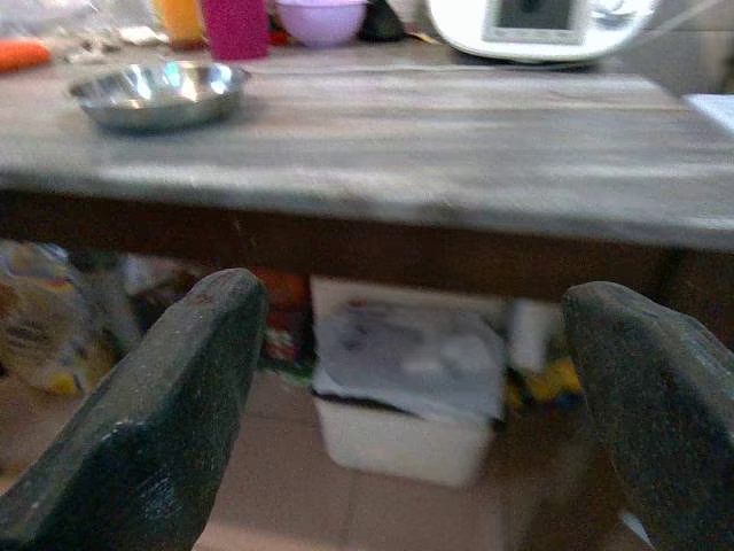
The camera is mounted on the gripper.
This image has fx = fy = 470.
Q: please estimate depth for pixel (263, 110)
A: 43.3 centimetres
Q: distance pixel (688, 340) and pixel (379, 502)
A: 90.2 centimetres
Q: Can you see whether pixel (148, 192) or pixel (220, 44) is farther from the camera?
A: pixel (220, 44)
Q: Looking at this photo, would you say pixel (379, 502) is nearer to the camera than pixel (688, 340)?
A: no
